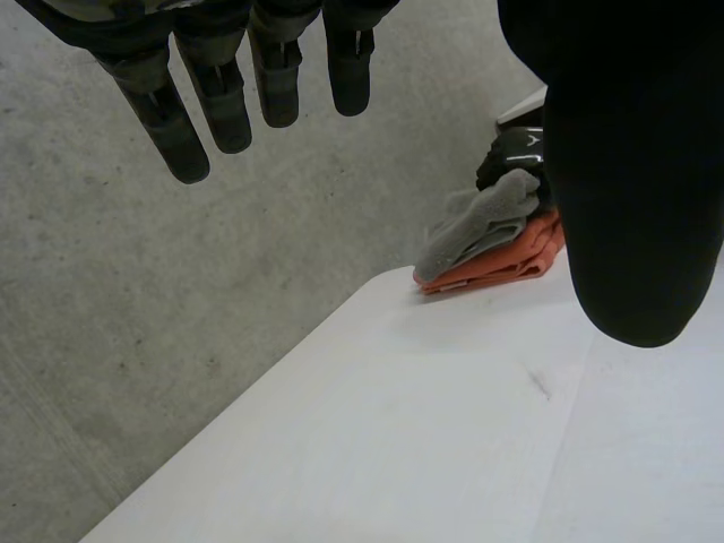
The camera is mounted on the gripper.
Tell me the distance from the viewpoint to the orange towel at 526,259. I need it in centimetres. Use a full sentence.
The camera sees the orange towel at 526,259 at a depth of 60.0 centimetres.
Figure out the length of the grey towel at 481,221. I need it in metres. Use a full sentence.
The estimate for the length of the grey towel at 481,221 is 0.170 metres.
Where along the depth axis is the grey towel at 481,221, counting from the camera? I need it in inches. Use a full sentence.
Along the camera's viewing axis, the grey towel at 481,221 is 23.4 inches out.
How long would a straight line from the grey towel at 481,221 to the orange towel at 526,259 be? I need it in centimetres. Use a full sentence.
The grey towel at 481,221 and the orange towel at 526,259 sit about 8.2 centimetres from each other.
